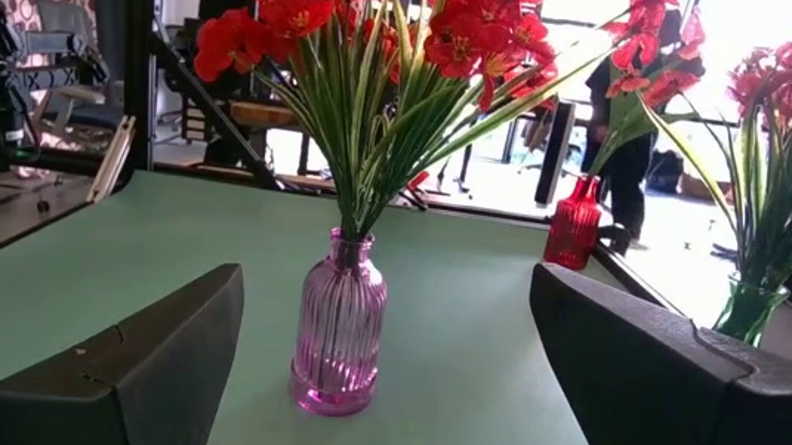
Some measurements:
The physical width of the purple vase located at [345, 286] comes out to 5.7 cm.
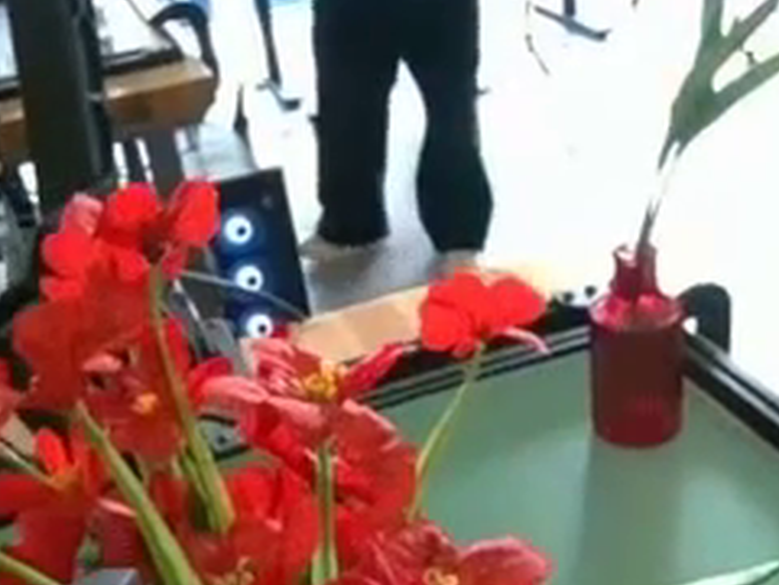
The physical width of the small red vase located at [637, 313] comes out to 5.6 cm.
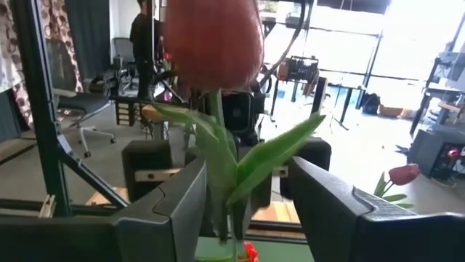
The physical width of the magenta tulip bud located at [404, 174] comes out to 3.2 cm.
